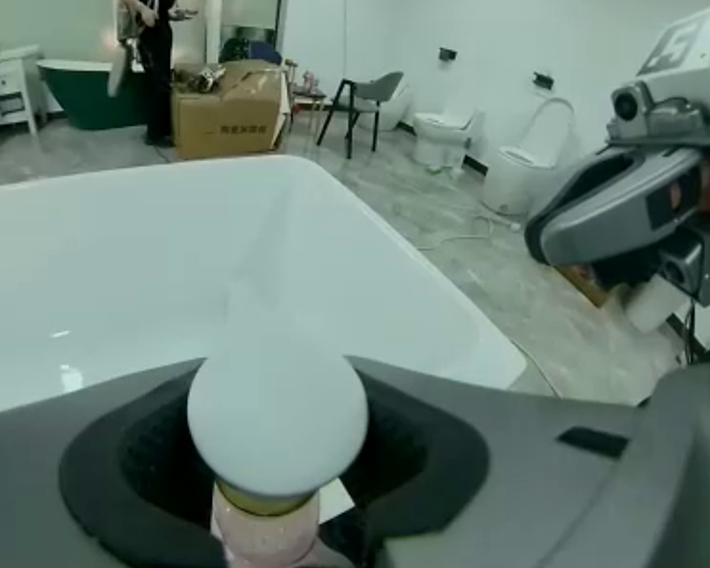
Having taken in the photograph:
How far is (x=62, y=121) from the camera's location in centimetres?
152.9

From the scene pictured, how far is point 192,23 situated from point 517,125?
11.359ft

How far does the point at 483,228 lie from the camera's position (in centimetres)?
204.3

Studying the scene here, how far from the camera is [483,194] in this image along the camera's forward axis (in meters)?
2.314

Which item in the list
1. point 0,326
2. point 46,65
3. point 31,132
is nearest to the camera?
point 0,326

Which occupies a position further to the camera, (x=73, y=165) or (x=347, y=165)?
(x=347, y=165)

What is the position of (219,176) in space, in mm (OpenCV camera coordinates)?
(-345, -274, 652)

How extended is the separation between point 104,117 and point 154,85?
75.6cm

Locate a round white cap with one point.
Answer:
(278, 421)

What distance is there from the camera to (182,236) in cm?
67.3

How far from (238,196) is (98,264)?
16.98 inches

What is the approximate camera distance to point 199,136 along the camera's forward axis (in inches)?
62.79

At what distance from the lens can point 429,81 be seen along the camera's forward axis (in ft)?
9.625

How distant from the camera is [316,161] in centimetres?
212.3

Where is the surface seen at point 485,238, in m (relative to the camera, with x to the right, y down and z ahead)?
(0.876, -0.277, 1.958)

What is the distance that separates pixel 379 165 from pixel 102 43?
3.028 m

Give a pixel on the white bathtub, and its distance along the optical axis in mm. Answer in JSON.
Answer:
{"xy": [33, 287], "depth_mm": 457}

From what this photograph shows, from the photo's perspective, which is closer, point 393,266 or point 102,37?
point 393,266

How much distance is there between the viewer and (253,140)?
185.3 centimetres
